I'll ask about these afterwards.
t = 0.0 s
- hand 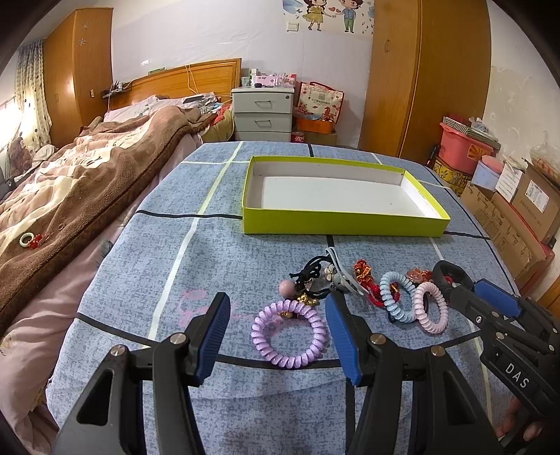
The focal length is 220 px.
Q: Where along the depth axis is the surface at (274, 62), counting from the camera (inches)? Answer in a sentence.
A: The picture puts the surface at (274, 62) at a depth of 50.8 inches.
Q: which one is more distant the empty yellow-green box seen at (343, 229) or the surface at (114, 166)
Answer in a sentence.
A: Comparing the empty yellow-green box seen at (343, 229) with the surface at (114, 166), the object at greater depth is the surface at (114, 166).
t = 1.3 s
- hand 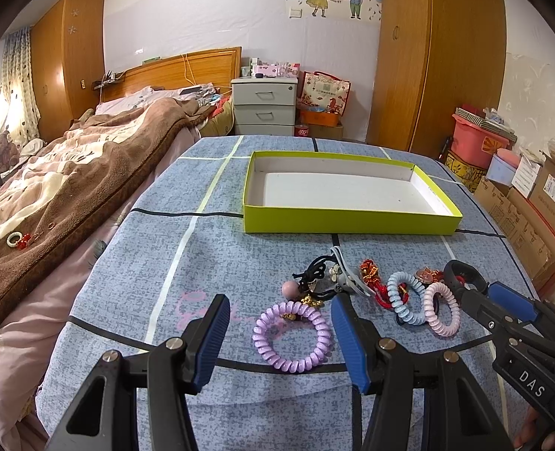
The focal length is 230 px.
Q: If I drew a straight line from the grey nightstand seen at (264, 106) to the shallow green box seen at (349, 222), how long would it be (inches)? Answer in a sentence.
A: distance from the grey nightstand seen at (264, 106) to the shallow green box seen at (349, 222) is roughly 50.5 inches
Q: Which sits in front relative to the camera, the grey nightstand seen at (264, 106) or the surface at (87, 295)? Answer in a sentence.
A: Out of the grey nightstand seen at (264, 106) and the surface at (87, 295), closest to the camera is the surface at (87, 295).
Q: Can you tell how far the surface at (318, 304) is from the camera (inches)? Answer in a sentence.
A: From the lens, the surface at (318, 304) is about 6.9 inches away.
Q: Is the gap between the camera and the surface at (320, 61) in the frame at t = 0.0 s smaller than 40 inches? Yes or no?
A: no
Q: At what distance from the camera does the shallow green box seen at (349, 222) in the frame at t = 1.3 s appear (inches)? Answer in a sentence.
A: From where the picture was taken, the shallow green box seen at (349, 222) in the frame at t = 1.3 s is about 9.0 inches away.
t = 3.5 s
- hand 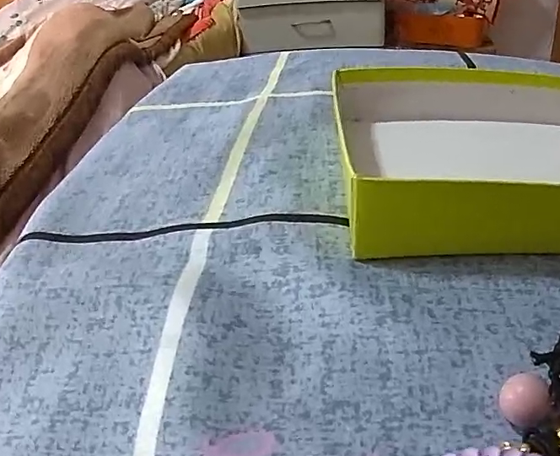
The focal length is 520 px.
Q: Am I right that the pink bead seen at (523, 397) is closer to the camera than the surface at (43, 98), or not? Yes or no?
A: yes
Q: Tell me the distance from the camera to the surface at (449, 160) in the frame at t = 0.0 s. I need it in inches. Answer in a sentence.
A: Looking through the camera, the surface at (449, 160) in the frame at t = 0.0 s is about 31.6 inches away.
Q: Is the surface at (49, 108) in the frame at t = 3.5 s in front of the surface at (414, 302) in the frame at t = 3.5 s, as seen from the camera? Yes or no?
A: no
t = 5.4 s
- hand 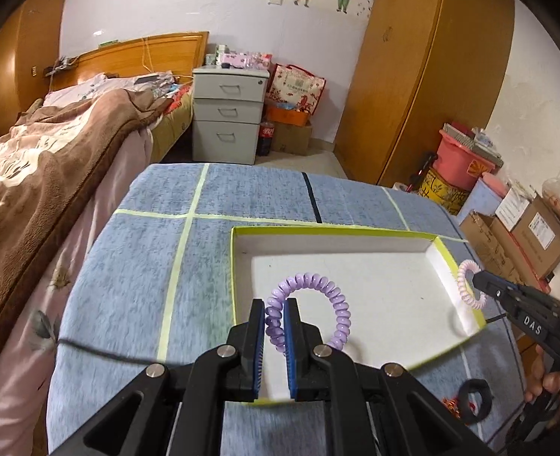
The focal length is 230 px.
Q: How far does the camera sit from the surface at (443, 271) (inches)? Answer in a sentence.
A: The camera is separated from the surface at (443, 271) by 10.1 inches.
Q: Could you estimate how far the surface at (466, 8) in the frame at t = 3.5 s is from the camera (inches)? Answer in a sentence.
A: As far as I can tell, the surface at (466, 8) in the frame at t = 3.5 s is 59.5 inches from the camera.
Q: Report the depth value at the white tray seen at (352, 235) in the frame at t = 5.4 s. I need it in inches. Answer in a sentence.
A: The white tray seen at (352, 235) in the frame at t = 5.4 s has a depth from the camera of 9.7 inches.
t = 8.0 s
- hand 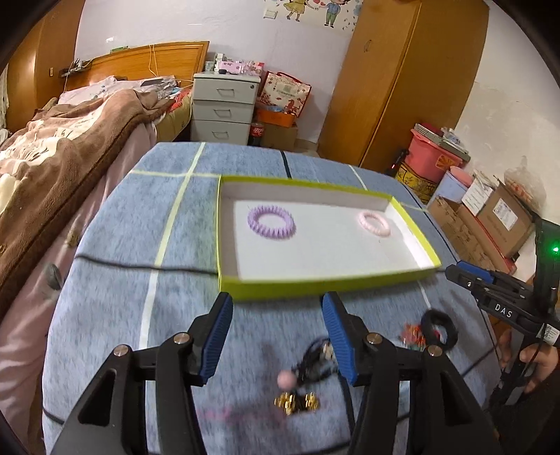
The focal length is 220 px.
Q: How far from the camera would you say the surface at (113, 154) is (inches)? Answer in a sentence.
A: In this image, the depth of the surface at (113, 154) is roughly 17.2 inches.
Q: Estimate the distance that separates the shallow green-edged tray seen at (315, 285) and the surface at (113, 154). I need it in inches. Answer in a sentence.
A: Taking depth into account, the shallow green-edged tray seen at (315, 285) and the surface at (113, 154) are 24.5 inches apart.
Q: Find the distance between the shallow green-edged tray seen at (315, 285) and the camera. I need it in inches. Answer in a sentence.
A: Measured from the camera, the shallow green-edged tray seen at (315, 285) is 6.9 inches away.
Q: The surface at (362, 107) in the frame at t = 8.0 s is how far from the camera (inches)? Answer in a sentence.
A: The distance from the camera to the surface at (362, 107) in the frame at t = 8.0 s is 39.7 inches.
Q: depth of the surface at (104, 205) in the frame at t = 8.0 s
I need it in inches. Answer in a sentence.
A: The distance from the camera to the surface at (104, 205) in the frame at t = 8.0 s is 8.2 inches.
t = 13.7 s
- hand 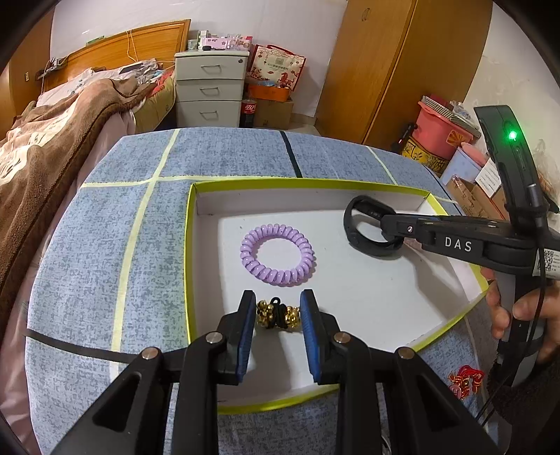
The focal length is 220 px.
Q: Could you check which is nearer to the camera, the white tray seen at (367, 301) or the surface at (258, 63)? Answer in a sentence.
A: The white tray seen at (367, 301) and the surface at (258, 63) differ in depth, and the closer of them is the white tray seen at (367, 301).
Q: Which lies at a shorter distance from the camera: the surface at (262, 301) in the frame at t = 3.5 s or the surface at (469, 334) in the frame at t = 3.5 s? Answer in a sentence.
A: Between the surface at (469, 334) in the frame at t = 3.5 s and the surface at (262, 301) in the frame at t = 3.5 s, the nearer to the camera turns out to be the surface at (469, 334) in the frame at t = 3.5 s.
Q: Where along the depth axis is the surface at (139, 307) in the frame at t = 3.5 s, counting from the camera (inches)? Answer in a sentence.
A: The estimated depth of the surface at (139, 307) in the frame at t = 3.5 s from the camera is 7.2 inches.
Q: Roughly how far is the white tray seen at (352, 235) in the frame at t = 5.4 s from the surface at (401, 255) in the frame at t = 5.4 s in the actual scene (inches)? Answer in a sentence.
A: A straight line from the white tray seen at (352, 235) in the frame at t = 5.4 s to the surface at (401, 255) in the frame at t = 5.4 s would be 3.5 inches long.
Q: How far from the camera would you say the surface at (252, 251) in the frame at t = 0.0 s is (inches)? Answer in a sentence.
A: Measured from the camera, the surface at (252, 251) in the frame at t = 0.0 s is 8.4 inches away.
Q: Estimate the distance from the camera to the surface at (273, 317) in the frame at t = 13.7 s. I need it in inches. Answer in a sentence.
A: Looking through the camera, the surface at (273, 317) in the frame at t = 13.7 s is about 4.8 inches away.
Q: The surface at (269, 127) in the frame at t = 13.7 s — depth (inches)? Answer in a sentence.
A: The surface at (269, 127) in the frame at t = 13.7 s appears at a camera distance of 55.8 inches.
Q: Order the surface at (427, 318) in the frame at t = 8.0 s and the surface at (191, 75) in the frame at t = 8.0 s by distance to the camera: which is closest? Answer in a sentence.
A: From the camera's viewpoint, the closer of the surface at (427, 318) in the frame at t = 8.0 s and the surface at (191, 75) in the frame at t = 8.0 s is the surface at (427, 318) in the frame at t = 8.0 s.
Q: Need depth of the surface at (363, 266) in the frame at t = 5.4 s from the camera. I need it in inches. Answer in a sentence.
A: Seen from the camera, the surface at (363, 266) in the frame at t = 5.4 s lies at a depth of 9.7 inches.
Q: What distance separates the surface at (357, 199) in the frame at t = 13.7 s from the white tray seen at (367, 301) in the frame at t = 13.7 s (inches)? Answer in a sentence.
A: From the surface at (357, 199) in the frame at t = 13.7 s to the white tray seen at (367, 301) in the frame at t = 13.7 s it is 3.8 inches.
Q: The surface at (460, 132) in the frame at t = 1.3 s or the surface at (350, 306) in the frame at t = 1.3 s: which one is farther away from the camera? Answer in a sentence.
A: Comparing how far the surface at (460, 132) in the frame at t = 1.3 s and the surface at (350, 306) in the frame at t = 1.3 s are from the camera, the farther is the surface at (460, 132) in the frame at t = 1.3 s.
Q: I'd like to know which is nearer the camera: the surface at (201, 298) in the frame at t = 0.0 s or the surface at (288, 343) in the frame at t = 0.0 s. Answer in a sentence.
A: Between the surface at (201, 298) in the frame at t = 0.0 s and the surface at (288, 343) in the frame at t = 0.0 s, the one more in the foreground is the surface at (288, 343) in the frame at t = 0.0 s.
